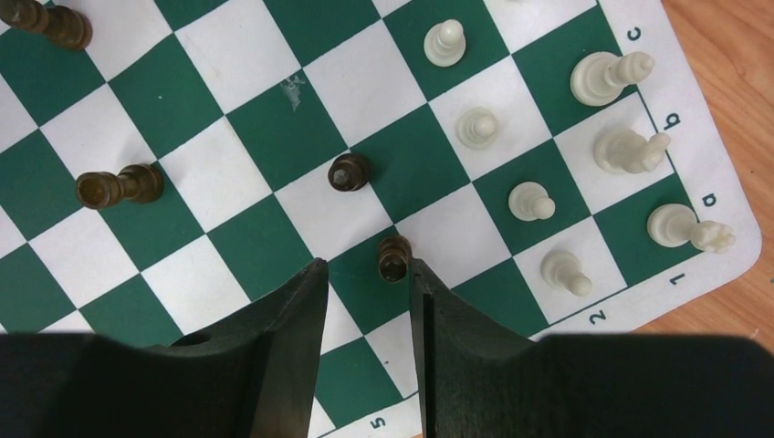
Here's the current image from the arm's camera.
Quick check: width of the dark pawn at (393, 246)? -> 1.2 cm
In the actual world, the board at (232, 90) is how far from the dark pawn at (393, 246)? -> 9.2 cm
